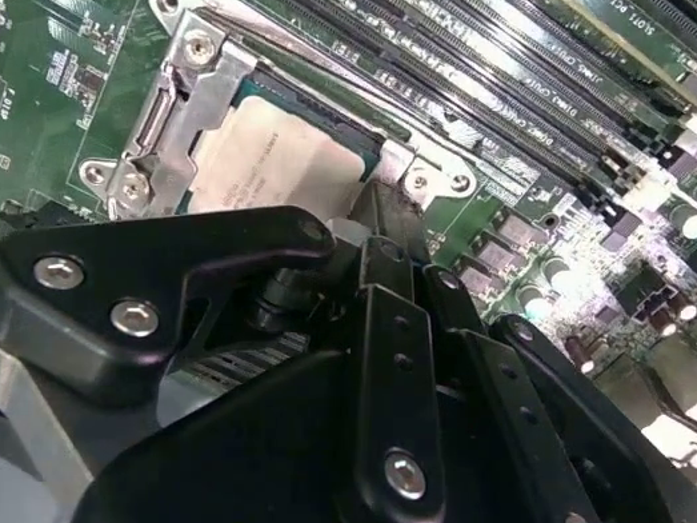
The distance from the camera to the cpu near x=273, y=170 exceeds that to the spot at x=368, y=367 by 7 centimetres.
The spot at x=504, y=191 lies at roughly 16 centimetres from the camera.
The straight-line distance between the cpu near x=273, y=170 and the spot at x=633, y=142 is 10 centimetres.
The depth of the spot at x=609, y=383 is 19 centimetres.
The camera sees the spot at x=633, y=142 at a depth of 14 centimetres.
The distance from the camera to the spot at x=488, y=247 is 16 centimetres.
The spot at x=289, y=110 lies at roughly 14 centimetres from the camera.
